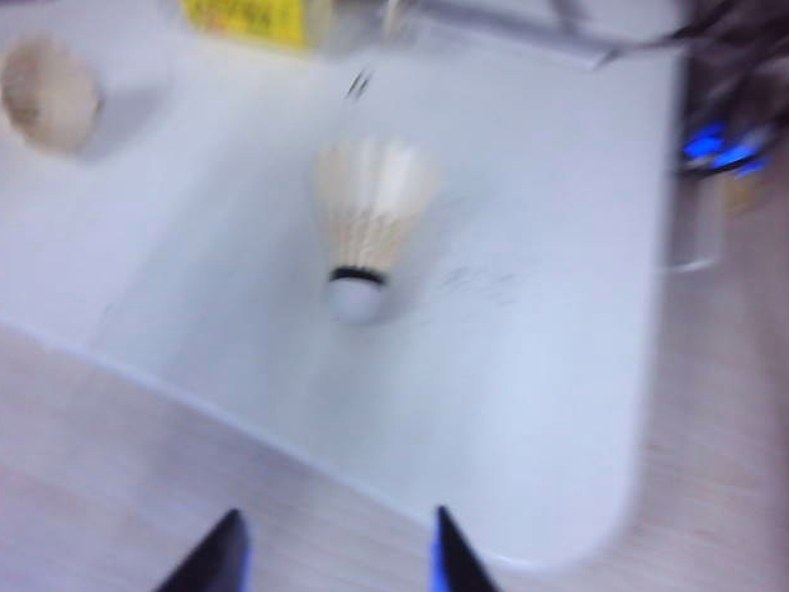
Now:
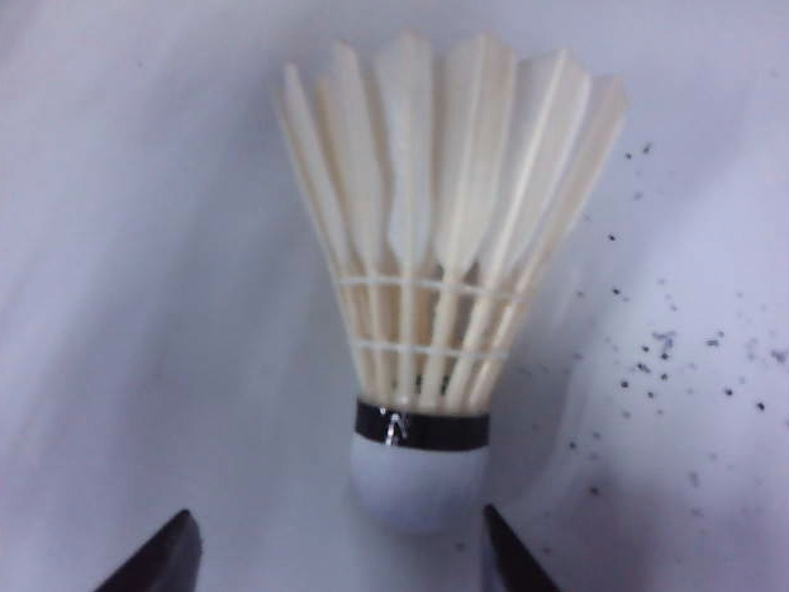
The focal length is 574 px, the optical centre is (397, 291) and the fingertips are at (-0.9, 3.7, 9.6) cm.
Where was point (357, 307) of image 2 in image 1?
[335, 230]
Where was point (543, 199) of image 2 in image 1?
[408, 198]
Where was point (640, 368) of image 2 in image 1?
[449, 280]
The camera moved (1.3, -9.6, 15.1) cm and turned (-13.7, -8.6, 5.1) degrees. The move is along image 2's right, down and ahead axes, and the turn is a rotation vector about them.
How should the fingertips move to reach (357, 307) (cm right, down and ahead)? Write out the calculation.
Match in image 1: (335, 230)
Lens distortion: small
Corrected for the turn = (335, 230) rotated by (13.7, 8.6, -5.1) degrees = (409, 88)
Parallax in y = 88 - 307 = -219 px
Pixels from centre = 88 - 291 = -203 px
Depth = (focal length · move down - pixels from centre · move ahead) / parallax = (574 · (-9.6) - (-203) · 15.1) / (-219) = (-5510.4 - (-3065.3)) / (-219) = -2445.1 / (-219) = 11.2 cm
Right of the camera = (x - centre x) · depth / focal length = (357 - 397) · 11.2 / 574 = -0.8 cm
Down from the camera = (y - centre y) · depth / focal length = (307 - 291) · 11.2 / 574 = 0.3 cm
Offset = (right, down, depth) - fingertips = (-0.8, 0.3, 11.2) - (-0.9, 3.7, 9.6) = (0.1, -3.4, 1.6) cm
Would the fingertips close on that exact spot? no
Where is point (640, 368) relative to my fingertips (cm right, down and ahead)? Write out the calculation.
Match in image 1: (449, 280)
Lens distortion: small
Corrected for the turn = (449, 280) rotated by (13.7, 8.6, -5.1) degrees = (534, 128)
Parallax in y = 128 - 368 = -240 px
Pixels from centre = 128 - 291 = -163 px
Depth = (focal length · move down - pixels from centre · move ahead) / parallax = (574 · (-9.6) - (-163) · 15.1) / (-240) = (-5510.4 - (-2461.3)) / (-240) = -3049.1 / (-240) = 12.7 cm
Right of the camera = (x - centre x) · depth / focal length = (640 - 397) · 12.7 / 574 = 5.4 cm
Down from the camera = (y - centre y) · depth / focal length = (368 - 291) · 12.7 / 574 = 1.7 cm
Offset = (right, down, depth) - fingertips = (5.4, 1.7, 12.7) - (-0.9, 3.7, 9.6) = (6.3, -2.0, 3.1) cm
Would the fingertips close on that exact spot? no
